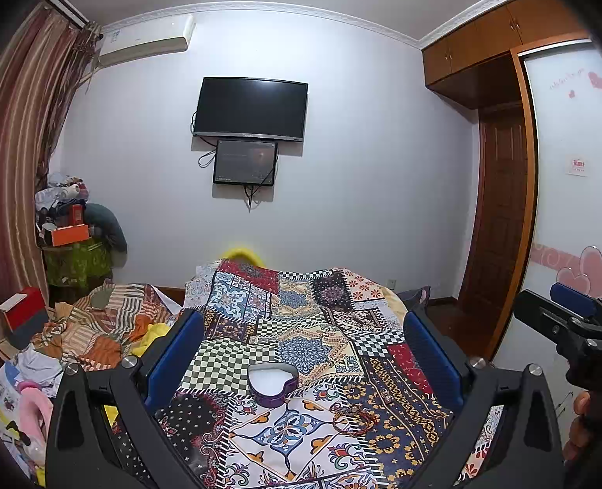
Which one is closer to the lens, point [231, 368] or point [118, 155], in this image?
A) point [231, 368] B) point [118, 155]
A
Which one is closer to the lens, point [207, 117] or point [235, 363], in this image?
A) point [235, 363] B) point [207, 117]
A
Which one is closer to the lens, point [428, 176] or point [192, 163], in this image?
A) point [428, 176] B) point [192, 163]
B
the depth at point [194, 58]?
A) 1.23 metres B) 0.64 metres
A
I'd like to know the distance between point [207, 117] and point [194, 58].
A) 0.94 metres B) 0.58 metres
B
Taking depth into account, what's the distance between point [192, 163] and point [235, 363]?
A) 1.39 metres B) 3.05 metres
A
